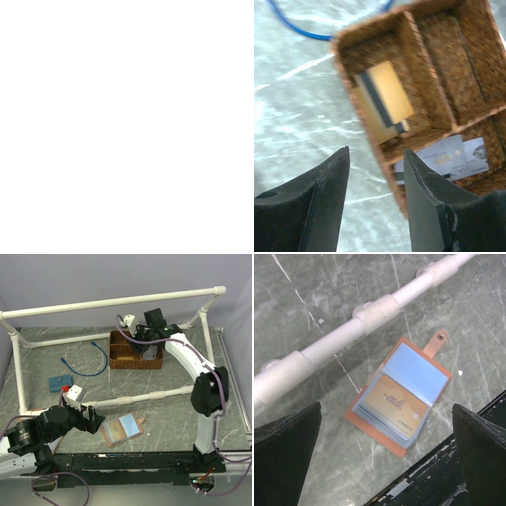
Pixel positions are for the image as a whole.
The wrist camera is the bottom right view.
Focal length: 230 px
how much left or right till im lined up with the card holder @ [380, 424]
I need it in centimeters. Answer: 1.4 centimeters left.
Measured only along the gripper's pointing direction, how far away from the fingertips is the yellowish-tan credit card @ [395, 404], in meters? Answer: 0.099 meters more.
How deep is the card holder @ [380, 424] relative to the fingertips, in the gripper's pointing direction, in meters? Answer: 0.069 meters ahead.
